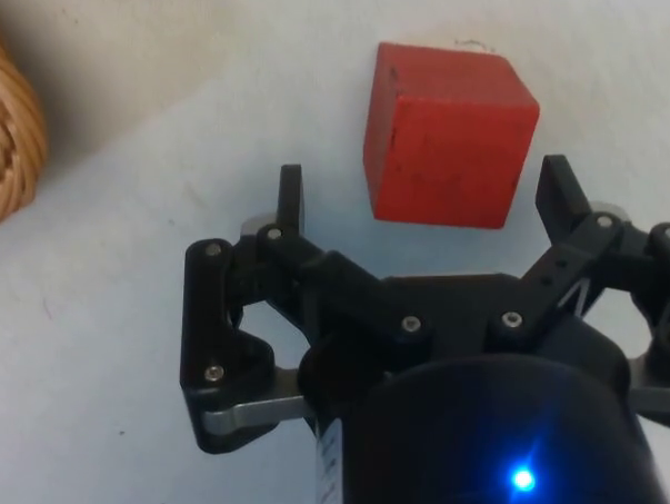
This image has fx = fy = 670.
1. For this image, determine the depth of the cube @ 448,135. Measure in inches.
8.9 in
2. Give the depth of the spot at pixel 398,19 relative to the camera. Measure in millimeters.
253 mm
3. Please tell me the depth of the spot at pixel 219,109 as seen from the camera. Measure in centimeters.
27.0 cm
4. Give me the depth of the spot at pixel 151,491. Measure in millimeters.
417 mm
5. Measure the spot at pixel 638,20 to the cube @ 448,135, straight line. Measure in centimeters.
9.8 cm
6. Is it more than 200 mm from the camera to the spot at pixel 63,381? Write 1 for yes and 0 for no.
1
